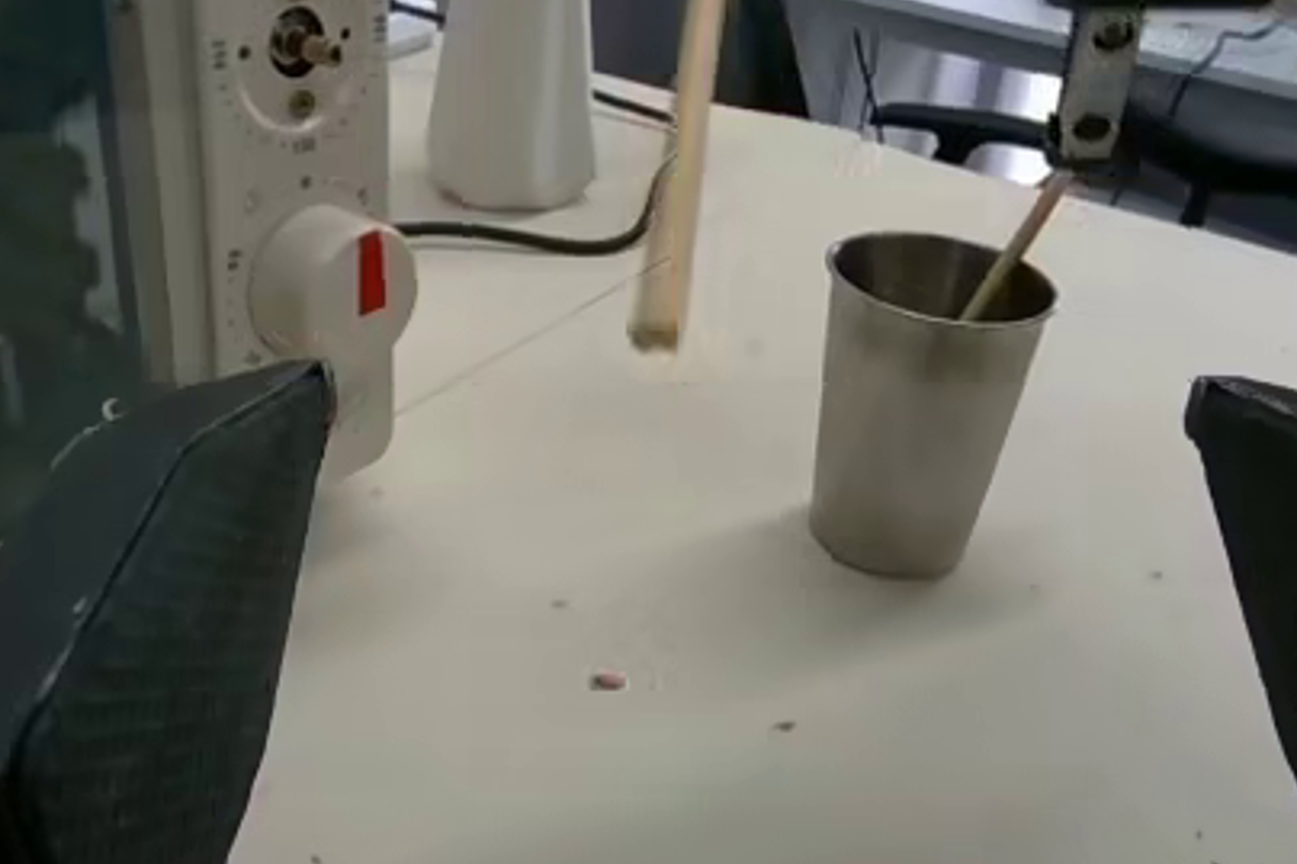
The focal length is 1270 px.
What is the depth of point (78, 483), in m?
0.07
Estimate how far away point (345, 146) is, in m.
0.30
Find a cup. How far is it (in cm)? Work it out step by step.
Pixel: (929, 403)
Opposite edges: (920, 580), (944, 234)
Span in pixels = sqrt((944 - 920)**2 + (580 - 234)**2) = 347 px
Real span ~ 10.0 cm
Depth = focal length * real span / span in pixels = 1270 * 10.0 / 347 = 36.6 cm
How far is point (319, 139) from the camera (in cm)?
29.1
